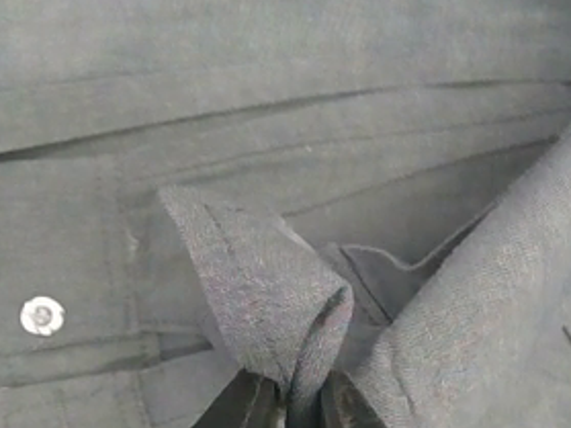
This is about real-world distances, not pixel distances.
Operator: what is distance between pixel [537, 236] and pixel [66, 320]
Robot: 5.5 inches
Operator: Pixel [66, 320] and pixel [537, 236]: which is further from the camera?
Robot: That's pixel [66, 320].
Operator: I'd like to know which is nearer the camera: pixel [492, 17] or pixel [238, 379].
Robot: Going with pixel [238, 379].
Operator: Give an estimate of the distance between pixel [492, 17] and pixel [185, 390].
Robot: 5.5 inches
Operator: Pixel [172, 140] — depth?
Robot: Looks like 9.2 inches.
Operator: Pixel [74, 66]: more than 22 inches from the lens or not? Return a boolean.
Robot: False
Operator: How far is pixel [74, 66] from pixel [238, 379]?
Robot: It comes to 5.1 inches.
